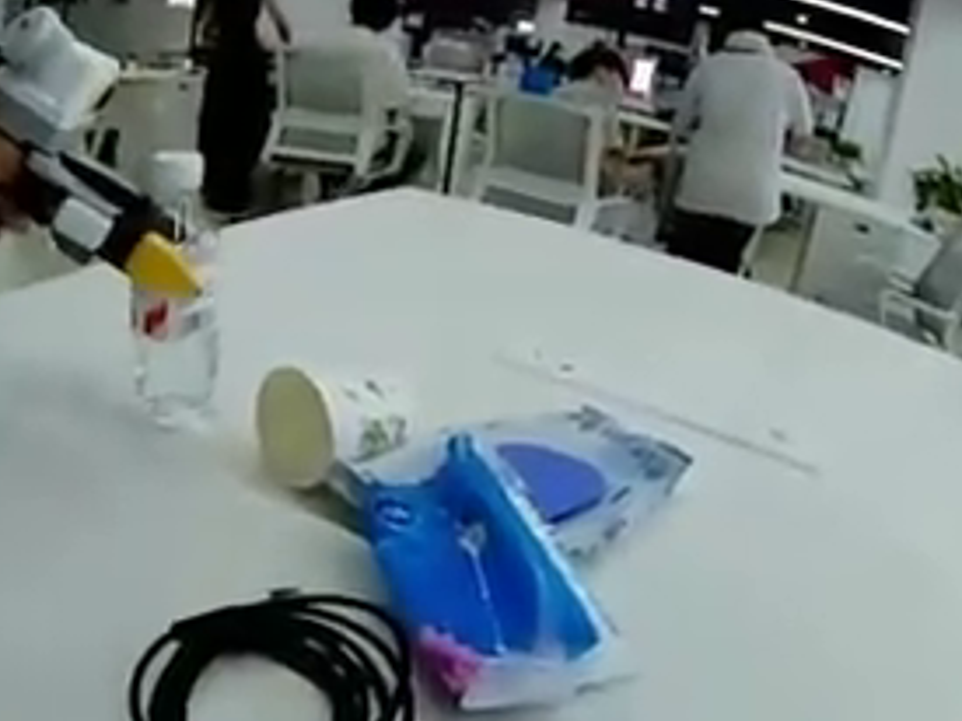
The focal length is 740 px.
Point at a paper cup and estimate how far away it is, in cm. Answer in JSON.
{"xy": [320, 421], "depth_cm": 40.3}
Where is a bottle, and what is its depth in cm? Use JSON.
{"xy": [180, 327], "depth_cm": 43.4}
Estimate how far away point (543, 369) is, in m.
0.64
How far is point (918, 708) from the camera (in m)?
0.33
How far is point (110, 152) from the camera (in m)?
4.55
